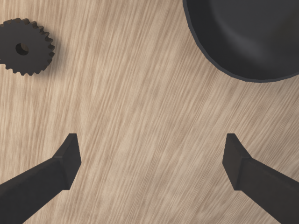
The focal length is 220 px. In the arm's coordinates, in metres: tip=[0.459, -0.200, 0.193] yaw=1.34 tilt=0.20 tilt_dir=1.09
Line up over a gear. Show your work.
Gear: pixel (30, 39)
Spot straight below the gripper: (134, 94)
Offset right in the image ≈ -0.082 m
Offset up in the image ≈ 0.062 m
Image right, in the arm's axes = (cos(yaw), sin(yaw)) = (cos(1.34), sin(1.34)) = (0.229, 0.973)
Image up, in the arm's axes = (-sin(yaw), cos(yaw)) = (-0.973, 0.229)
Move = offset right · image right + offset up · image up = -0.082 · (0.229, 0.973) + 0.062 · (-0.973, 0.229) = (-0.079, -0.066) m
Target = tip + move = (0.459, -0.200) + (-0.079, -0.066) = (0.380, -0.266) m
Length of the move = √((-0.079)² + (-0.066)²) = 0.103 m
Lined up before the move (within 0.02 m)? 0.103 ≥ 0.02, so no
